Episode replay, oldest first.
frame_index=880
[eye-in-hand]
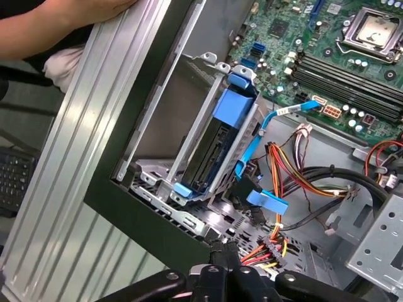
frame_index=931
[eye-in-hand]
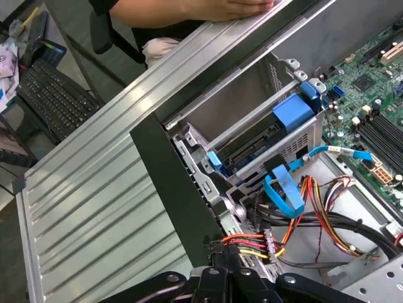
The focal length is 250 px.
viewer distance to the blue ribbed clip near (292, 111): 22.5 centimetres
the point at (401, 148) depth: 29.9 centimetres
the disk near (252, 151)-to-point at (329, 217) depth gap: 3.8 centimetres
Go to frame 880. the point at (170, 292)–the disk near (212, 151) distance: 13.7 centimetres
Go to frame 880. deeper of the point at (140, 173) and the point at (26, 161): the point at (26, 161)
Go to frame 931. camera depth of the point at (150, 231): 42.5 centimetres
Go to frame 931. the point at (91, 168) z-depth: 52.4 centimetres
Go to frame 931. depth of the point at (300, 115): 22.1 centimetres
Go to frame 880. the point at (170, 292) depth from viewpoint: 9.8 centimetres
